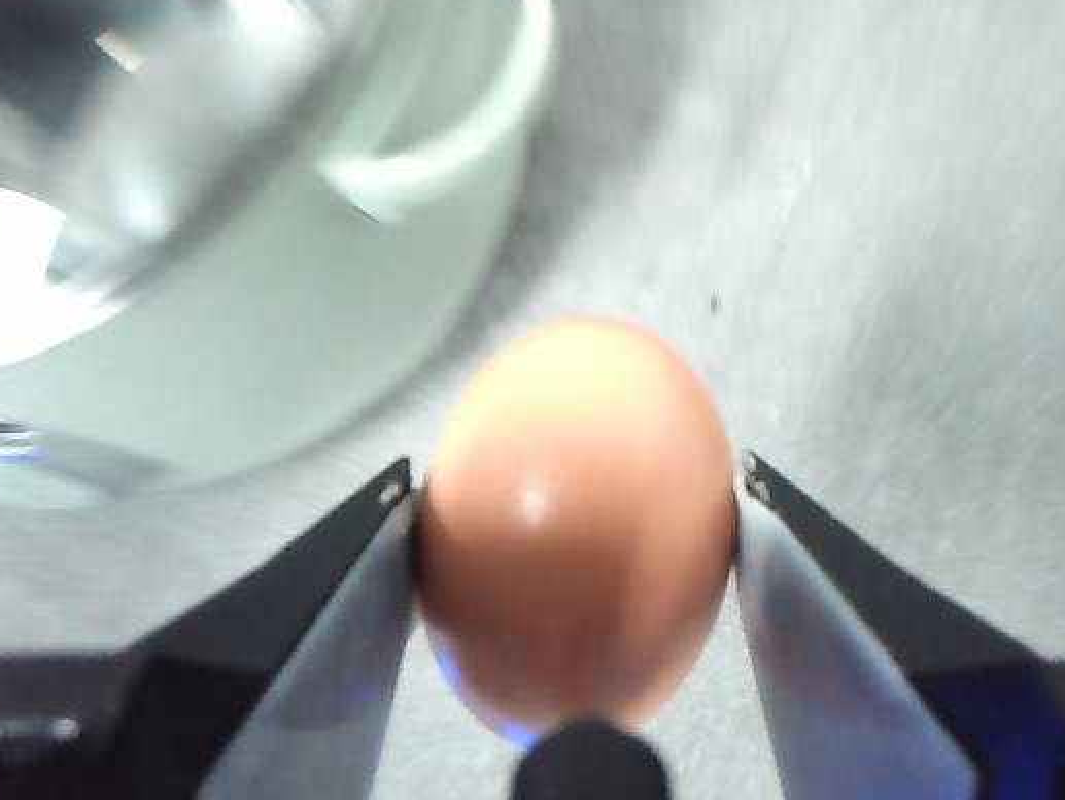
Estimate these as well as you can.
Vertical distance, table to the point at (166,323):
120mm
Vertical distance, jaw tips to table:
166mm
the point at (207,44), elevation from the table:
20mm
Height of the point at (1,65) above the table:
40mm
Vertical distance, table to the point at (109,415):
98mm
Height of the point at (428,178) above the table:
118mm
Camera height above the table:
299mm
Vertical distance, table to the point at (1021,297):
0mm
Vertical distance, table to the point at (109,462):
76mm
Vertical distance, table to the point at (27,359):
132mm
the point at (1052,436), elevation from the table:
0mm
